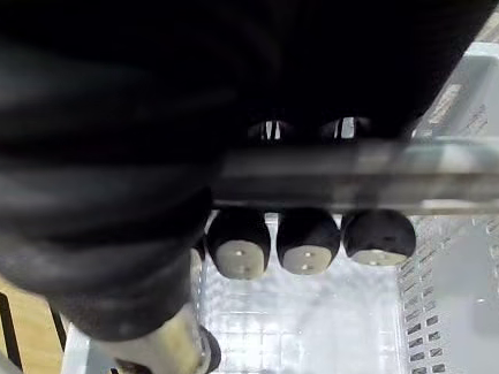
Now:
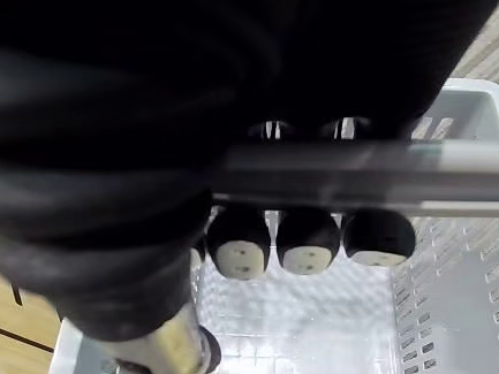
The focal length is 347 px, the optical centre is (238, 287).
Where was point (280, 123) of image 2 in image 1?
on the gripper
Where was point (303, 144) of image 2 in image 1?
on the gripper
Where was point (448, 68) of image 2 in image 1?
on the gripper
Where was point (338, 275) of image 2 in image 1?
hidden
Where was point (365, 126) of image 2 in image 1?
on the gripper
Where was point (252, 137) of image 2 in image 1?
on the gripper
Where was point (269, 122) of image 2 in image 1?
on the gripper
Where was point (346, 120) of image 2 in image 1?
on the gripper
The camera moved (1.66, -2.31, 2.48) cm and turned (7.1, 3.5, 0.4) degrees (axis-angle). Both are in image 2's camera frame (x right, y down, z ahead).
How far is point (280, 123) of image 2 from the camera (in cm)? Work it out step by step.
Same point in image 1: it moves with the camera, so can't triangulate
Depth by eye ≈ 7.6 cm
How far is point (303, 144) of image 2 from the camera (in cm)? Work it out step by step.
Same point in image 1: it moves with the camera, so can't triangulate
Depth by eye ≈ 7.7 cm
